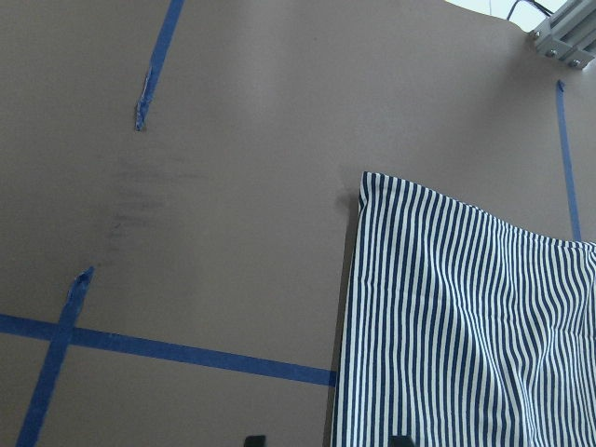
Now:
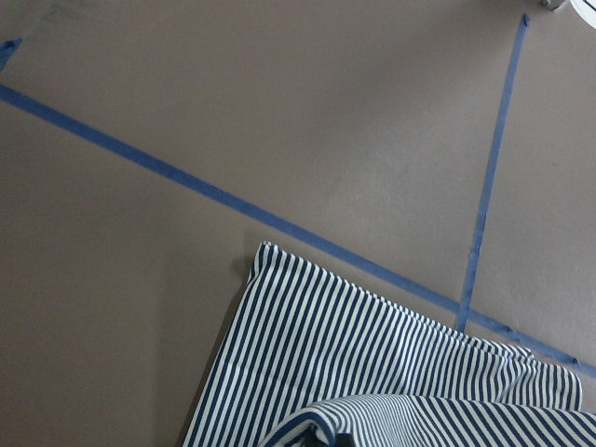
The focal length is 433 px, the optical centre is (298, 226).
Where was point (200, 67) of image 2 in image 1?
[281, 239]
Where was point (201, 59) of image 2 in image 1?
[280, 229]
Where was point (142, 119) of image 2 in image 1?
[240, 321]
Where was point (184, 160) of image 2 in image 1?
[295, 354]
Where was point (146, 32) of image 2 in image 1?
[218, 217]
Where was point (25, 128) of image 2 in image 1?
[123, 373]
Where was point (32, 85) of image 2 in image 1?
[117, 319]
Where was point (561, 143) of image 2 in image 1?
out of view
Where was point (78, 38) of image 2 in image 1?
[152, 247]
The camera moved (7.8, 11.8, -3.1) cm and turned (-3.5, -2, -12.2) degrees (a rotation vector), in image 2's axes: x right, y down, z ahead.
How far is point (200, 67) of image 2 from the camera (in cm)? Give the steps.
Same point in image 1: (281, 239)
Lens distortion: small
Without the rotation = (281, 239) rotated by (3.5, 2, 12.2) degrees = (296, 210)
Disparity in y = 210 - 67 = 143 px
Pixels from centre = 210 - 226 = -16 px
Depth = (focal length * move down - pixels from centre * move ahead) / disparity = (433 * 11.8 - (-16) * (-3.1)) / 143 = (5109.4 - 49.6) / 143 = 5059.8 / 143 = 35.4 cm
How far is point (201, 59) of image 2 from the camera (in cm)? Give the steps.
Same point in image 1: (280, 229)
Lens distortion: small
Without the rotation = (280, 229) rotated by (3.5, 2, 12.2) degrees = (298, 200)
Disparity in y = 200 - 59 = 141 px
Pixels from centre = 200 - 226 = -26 px
Depth = (focal length * move down - pixels from centre * move ahead) / disparity = (433 * 11.8 - (-26) * (-3.1)) / 141 = (5109.4 - 80.6) / 141 = 5028.8 / 141 = 35.7 cm
